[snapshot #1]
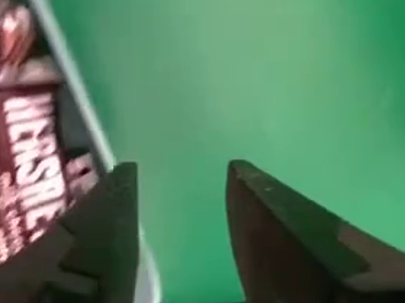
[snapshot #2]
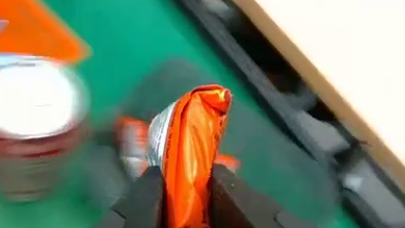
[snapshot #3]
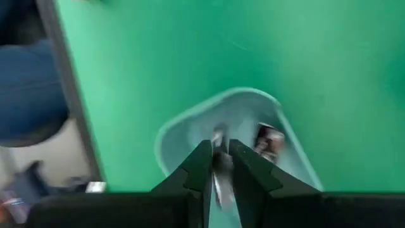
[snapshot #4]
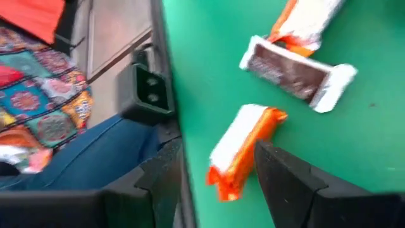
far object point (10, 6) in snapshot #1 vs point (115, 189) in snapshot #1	Point (10, 6) in snapshot #1
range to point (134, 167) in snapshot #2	305 mm
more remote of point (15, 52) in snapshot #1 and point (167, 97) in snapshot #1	Point (167, 97) in snapshot #1
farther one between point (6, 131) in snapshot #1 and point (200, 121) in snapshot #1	Point (200, 121) in snapshot #1
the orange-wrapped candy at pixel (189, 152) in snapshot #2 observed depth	95 mm
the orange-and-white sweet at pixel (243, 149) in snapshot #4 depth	130 mm
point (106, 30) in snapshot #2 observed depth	388 mm
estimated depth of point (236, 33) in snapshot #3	188 mm
